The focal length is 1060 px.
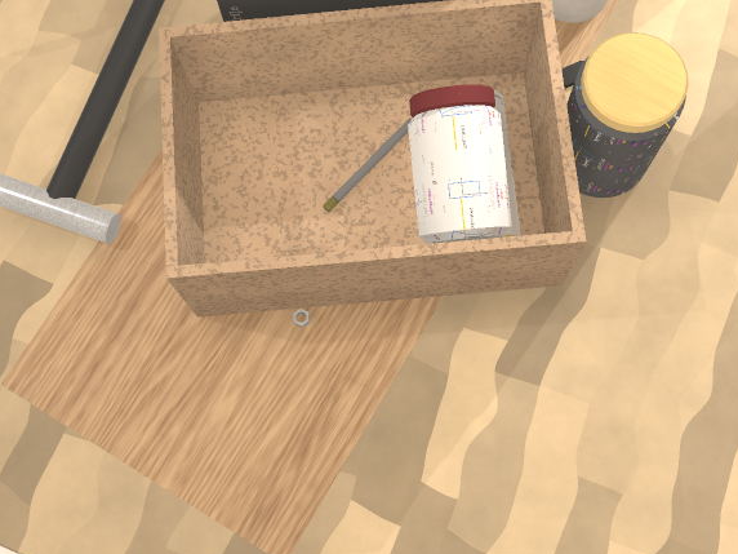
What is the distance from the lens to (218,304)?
83.4cm

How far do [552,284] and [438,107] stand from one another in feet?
0.617

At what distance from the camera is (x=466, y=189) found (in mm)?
757

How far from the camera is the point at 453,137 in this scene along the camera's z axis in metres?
0.758

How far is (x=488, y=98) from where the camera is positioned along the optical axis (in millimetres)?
773

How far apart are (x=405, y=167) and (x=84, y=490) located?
14.67 inches

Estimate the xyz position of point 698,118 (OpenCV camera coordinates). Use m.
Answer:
(0.279, -0.134, 0.902)

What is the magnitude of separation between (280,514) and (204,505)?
61 millimetres

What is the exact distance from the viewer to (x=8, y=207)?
34.70 inches

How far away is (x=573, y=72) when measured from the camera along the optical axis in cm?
90.8

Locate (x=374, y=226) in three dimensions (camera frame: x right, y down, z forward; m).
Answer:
(0.005, -0.042, 0.882)

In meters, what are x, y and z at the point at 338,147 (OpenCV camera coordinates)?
(-0.026, -0.110, 0.902)

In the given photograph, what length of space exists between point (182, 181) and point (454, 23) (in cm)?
24.4

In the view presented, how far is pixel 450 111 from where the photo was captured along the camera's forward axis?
0.760m

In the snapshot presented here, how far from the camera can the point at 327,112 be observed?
0.911m

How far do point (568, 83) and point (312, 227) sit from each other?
0.824 ft

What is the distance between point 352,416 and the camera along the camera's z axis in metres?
0.843
